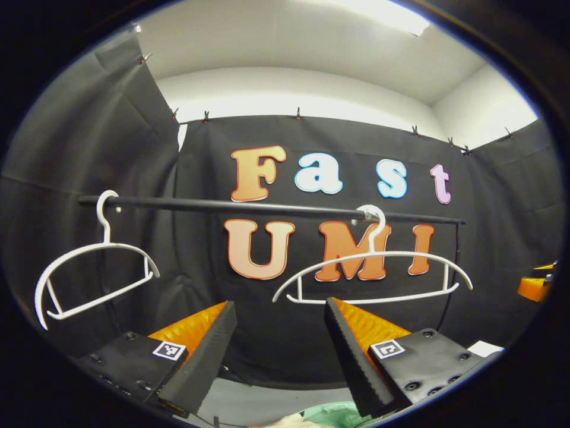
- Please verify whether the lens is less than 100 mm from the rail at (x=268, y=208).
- No.
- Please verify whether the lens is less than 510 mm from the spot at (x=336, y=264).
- No.
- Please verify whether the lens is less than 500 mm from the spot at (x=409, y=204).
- No.
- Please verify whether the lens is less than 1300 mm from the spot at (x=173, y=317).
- Yes.
